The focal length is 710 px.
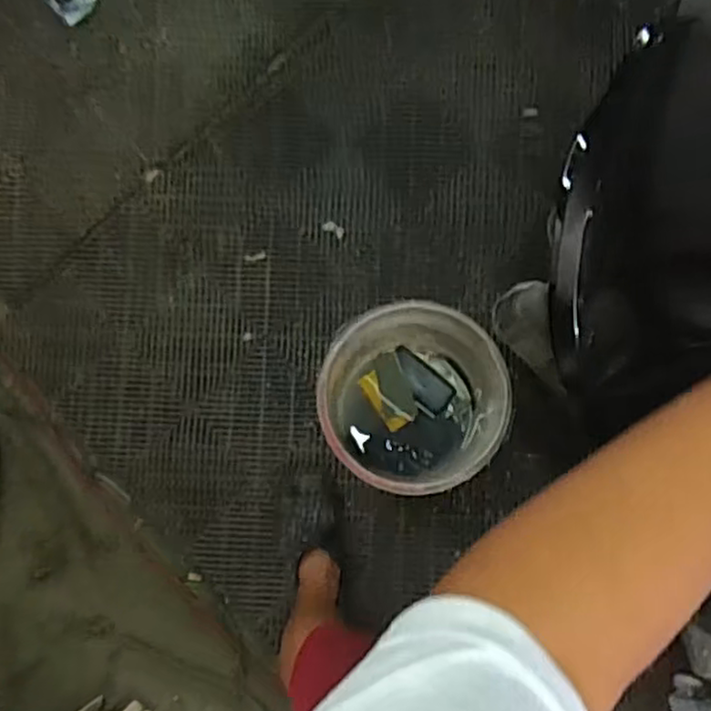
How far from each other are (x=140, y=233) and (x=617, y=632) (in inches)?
53.62

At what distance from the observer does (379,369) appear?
4.468 feet

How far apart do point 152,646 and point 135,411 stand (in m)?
0.47

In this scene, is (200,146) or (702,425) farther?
(200,146)

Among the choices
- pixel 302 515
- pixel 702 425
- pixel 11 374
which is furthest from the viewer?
pixel 11 374

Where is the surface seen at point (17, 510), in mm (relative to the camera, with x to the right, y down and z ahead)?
(-664, 305, 1376)

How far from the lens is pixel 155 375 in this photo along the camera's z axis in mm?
1430

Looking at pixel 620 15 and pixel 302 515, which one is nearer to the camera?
pixel 302 515

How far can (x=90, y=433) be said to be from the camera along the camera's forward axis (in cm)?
141.1

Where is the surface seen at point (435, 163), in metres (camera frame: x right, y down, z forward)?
(0.162, -0.387, 1.476)

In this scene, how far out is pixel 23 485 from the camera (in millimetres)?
1395

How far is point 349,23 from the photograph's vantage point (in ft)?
5.02

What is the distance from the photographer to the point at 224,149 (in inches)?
58.59

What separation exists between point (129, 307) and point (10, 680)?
2.550 ft

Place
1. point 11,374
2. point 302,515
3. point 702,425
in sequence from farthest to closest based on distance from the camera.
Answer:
point 11,374 → point 302,515 → point 702,425

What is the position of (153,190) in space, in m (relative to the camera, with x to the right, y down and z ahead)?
(-0.414, -0.334, 1.486)

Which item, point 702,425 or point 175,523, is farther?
point 175,523

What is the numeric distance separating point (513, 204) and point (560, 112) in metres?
0.21

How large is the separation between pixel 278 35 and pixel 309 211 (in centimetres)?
37.2

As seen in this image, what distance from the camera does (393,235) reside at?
1473 mm

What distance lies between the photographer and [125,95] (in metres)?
1.51

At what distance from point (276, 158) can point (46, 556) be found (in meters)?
0.92

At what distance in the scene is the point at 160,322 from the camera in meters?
1.44
